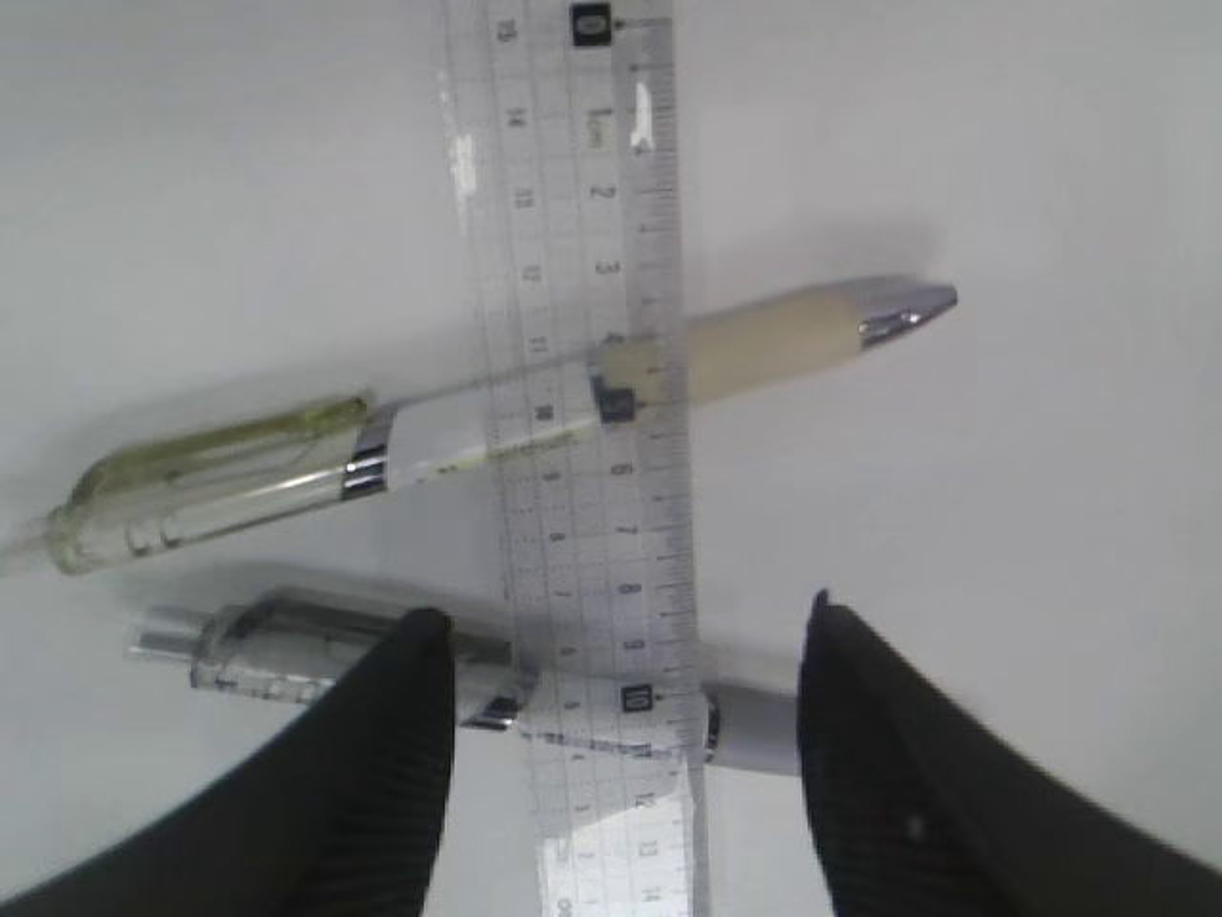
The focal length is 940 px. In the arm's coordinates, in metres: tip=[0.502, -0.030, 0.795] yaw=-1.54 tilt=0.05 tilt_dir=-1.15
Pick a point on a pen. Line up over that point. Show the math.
Pen: pixel (155, 497)
Going straight down, the gripper lands at: (618, 559)
Gap right in the image ≈ -0.068 m
Gap up in the image ≈ 0.014 m
Image right, in the arm's axes = (cos(yaw), sin(yaw)) = (cos(-1.54), sin(-1.54)) = (0.031, -1.000)
Image up, in the arm's axes = (-sin(yaw), cos(yaw)) = (1.000, 0.031)
Move = gap right × image right + gap up × image up = -0.068 × (0.031, -1.000) + 0.014 × (1.000, 0.031) = (0.012, 0.068) m
Goal = tip + move = (0.502, -0.030) + (0.012, 0.068) = (0.514, 0.038) m
Distance to move = √(0.012² + 0.068²) = 0.069 m
Already lined up (within 0.02 m)? 0.069 ≥ 0.02, so no
